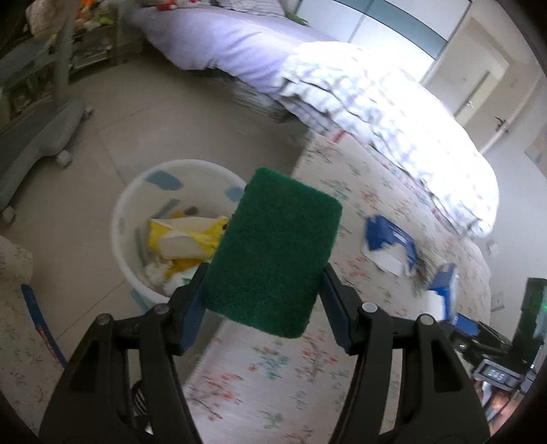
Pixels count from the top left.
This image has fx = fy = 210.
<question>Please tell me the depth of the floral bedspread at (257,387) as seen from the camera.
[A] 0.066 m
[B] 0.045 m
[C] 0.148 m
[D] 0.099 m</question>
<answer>C</answer>
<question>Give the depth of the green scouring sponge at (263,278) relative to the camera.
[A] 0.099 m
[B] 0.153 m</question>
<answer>A</answer>
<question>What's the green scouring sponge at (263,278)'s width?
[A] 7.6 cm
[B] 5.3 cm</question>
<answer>B</answer>
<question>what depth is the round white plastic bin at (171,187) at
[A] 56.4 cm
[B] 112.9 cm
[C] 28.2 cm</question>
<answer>C</answer>
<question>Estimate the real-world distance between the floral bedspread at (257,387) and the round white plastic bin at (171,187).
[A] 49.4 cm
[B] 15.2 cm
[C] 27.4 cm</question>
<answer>C</answer>
